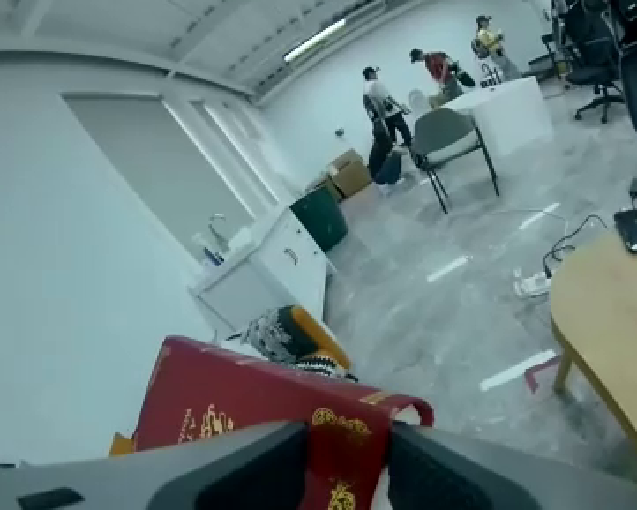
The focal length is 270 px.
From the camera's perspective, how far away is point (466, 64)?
151.99 inches

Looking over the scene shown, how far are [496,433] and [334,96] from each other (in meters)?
5.542

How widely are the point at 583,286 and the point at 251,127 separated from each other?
493.4 centimetres

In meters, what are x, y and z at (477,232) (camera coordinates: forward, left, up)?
(1.521, -0.998, 0.171)

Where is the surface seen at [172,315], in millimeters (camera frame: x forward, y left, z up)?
(1297, 770, -292)

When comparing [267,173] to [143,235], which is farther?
[267,173]

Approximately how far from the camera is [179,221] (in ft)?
6.299

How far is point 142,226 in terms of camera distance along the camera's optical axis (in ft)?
4.777

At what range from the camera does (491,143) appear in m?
2.133

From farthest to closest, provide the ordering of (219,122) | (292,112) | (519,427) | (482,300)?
(292,112)
(219,122)
(482,300)
(519,427)

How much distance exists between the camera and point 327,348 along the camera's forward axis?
100.7 centimetres

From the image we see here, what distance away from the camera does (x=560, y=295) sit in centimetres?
42.2

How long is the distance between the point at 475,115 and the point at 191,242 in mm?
2574

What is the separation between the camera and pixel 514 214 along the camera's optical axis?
140.9 cm

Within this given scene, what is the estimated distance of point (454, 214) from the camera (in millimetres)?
1878

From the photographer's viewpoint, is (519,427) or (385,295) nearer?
(519,427)

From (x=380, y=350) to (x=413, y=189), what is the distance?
7.046 ft

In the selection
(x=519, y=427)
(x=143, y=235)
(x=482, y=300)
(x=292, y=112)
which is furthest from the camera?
(x=292, y=112)

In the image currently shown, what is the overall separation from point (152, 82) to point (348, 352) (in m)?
3.314

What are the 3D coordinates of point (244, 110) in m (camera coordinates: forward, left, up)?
(4.552, 1.342, 2.587)

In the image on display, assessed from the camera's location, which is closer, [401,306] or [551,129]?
[401,306]

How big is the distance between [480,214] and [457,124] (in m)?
0.626

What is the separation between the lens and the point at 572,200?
1.149 m
